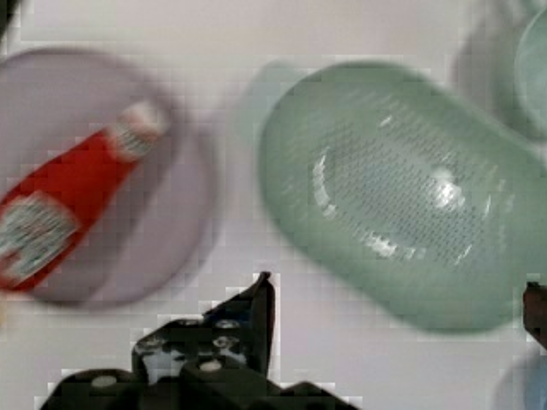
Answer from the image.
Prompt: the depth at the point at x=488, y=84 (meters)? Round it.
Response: 0.46m.

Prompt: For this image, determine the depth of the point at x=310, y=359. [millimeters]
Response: 458mm.

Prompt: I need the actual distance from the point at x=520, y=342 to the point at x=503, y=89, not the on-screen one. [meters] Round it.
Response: 0.22m.

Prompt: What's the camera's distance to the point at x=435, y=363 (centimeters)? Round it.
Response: 46cm.

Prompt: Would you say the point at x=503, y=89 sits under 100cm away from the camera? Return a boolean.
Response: True

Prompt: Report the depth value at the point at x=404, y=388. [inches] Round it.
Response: 18in.

